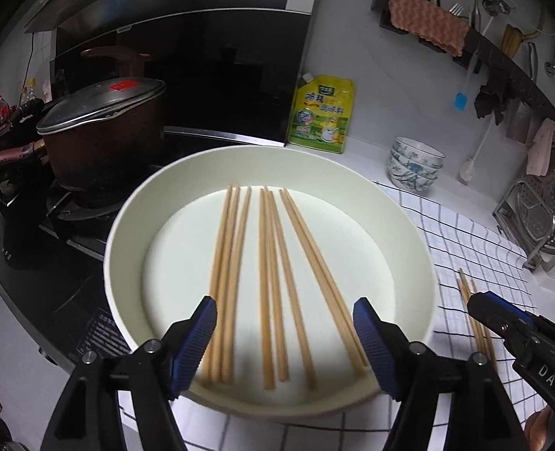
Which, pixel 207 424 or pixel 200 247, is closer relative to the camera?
pixel 207 424

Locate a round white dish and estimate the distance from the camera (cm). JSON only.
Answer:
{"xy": [132, 228], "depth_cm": 18.8}

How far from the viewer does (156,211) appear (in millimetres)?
229

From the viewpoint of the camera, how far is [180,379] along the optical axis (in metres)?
0.064

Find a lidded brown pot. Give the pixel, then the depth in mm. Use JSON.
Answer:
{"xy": [102, 136], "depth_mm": 187}

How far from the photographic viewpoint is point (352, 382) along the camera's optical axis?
15.0 centimetres

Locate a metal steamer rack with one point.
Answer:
[554,201]

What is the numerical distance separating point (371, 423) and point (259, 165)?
1.042ft

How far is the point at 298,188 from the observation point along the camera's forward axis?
323 millimetres

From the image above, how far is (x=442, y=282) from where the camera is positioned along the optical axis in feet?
0.904

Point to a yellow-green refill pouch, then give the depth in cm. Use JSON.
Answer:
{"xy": [320, 113], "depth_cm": 47.7}

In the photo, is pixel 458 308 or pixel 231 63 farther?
pixel 231 63

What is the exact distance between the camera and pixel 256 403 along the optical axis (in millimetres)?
132

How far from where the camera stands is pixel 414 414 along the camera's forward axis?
40 mm

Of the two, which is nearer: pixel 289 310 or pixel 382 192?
pixel 289 310

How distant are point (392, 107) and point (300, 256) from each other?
0.439 meters

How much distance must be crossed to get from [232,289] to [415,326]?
0.530 feet

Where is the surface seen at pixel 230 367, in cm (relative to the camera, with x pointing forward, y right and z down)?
(14.8, -3.6, 10.4)

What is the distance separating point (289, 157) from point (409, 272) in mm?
203

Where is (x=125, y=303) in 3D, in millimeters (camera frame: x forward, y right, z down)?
(137, -110, 54)

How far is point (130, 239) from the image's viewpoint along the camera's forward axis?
7.23 inches
